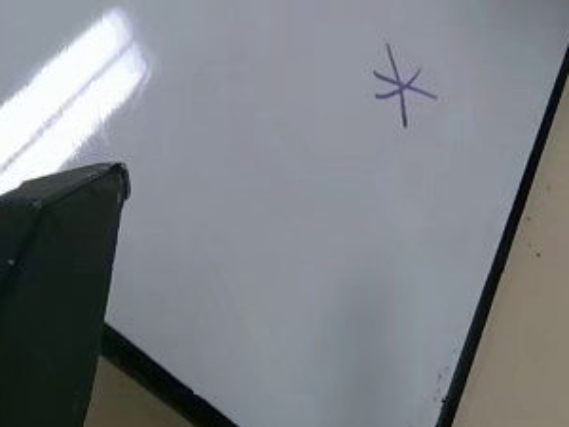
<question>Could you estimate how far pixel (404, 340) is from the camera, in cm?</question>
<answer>20.0 cm</answer>
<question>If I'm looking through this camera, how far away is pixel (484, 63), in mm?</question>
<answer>261 mm</answer>
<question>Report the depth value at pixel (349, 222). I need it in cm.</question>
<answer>20.4 cm</answer>
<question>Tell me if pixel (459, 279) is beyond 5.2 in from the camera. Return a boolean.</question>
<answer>true</answer>
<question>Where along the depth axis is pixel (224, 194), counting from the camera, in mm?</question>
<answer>184 mm</answer>
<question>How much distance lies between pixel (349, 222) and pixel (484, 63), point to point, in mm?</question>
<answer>96 mm</answer>
